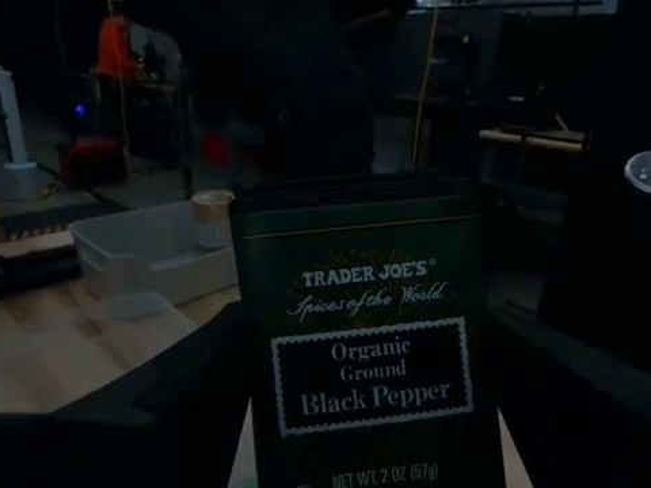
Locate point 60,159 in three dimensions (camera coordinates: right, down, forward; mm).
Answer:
(-2356, -754, 3945)

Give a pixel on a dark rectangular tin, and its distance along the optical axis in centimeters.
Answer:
[364,340], 8.8 centimeters

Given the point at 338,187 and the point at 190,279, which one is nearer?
the point at 338,187

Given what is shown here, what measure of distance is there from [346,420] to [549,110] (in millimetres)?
2887

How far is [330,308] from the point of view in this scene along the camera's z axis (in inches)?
3.45

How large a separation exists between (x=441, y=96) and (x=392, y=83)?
1.534 feet

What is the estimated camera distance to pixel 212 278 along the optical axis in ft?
1.81

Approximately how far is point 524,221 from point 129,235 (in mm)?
2212

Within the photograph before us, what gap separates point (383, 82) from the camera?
313.0 centimetres

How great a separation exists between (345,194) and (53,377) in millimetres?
423

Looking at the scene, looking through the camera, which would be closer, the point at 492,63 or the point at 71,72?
the point at 492,63

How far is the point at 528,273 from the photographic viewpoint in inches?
95.41

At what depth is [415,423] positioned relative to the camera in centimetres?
8.8

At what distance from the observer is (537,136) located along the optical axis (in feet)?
7.39

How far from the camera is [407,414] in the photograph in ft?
0.29

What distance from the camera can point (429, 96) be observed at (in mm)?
2744

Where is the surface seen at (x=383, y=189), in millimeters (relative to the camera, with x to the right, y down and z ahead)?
(12, -11, 89)

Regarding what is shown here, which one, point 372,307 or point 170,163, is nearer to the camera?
point 372,307
